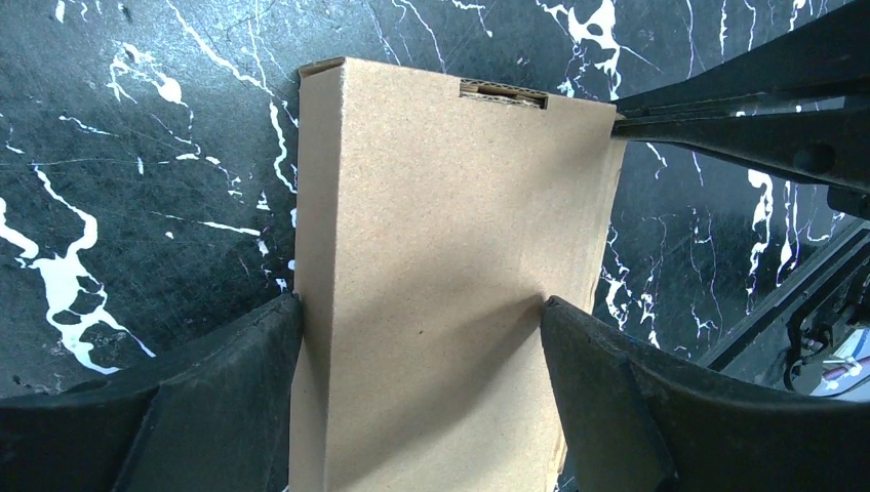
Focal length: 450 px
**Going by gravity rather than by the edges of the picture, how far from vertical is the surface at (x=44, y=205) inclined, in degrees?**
90

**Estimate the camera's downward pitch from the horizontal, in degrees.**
57

